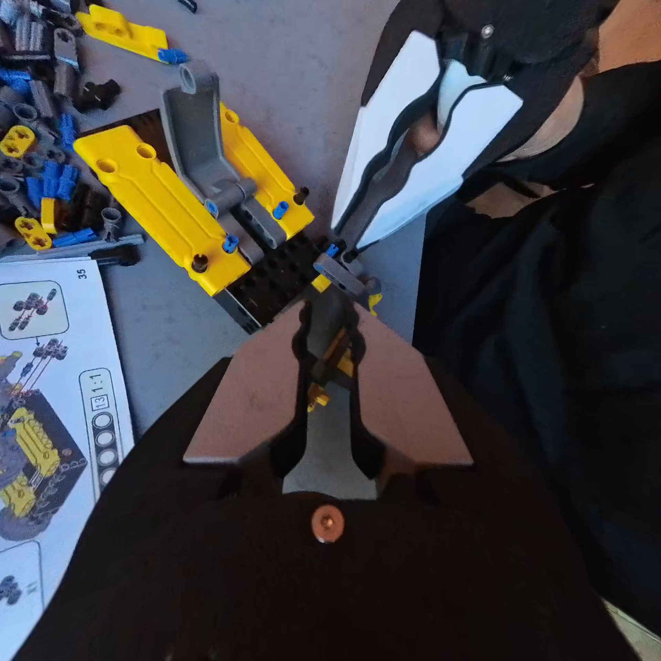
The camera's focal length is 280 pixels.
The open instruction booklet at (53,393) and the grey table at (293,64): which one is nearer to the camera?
open instruction booklet

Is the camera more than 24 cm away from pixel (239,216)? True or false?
False.

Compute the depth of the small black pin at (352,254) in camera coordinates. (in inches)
6.3

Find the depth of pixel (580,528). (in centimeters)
18.9

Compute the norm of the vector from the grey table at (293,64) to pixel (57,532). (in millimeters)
288

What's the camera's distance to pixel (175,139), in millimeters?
105

